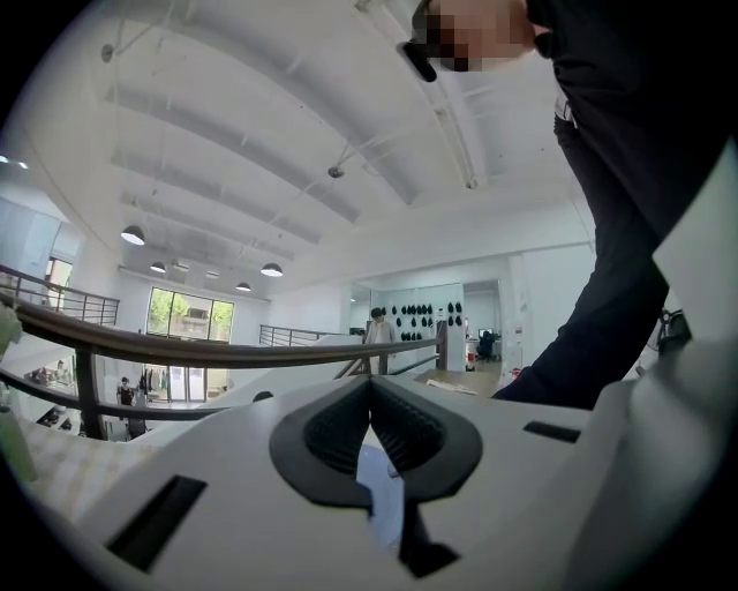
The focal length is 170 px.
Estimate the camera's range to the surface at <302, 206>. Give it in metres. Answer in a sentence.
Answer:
It's 3.55 metres away.
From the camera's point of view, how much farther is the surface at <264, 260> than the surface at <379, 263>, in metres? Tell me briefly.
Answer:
Just about 2.20 metres.
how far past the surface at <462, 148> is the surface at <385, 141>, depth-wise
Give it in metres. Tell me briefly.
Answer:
0.32 metres.
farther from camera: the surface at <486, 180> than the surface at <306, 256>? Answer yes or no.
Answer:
No.
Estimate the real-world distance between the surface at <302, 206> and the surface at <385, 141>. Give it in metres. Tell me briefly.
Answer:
Roughly 2.30 metres.
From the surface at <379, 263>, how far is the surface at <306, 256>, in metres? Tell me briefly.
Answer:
Looks like 2.89 metres.
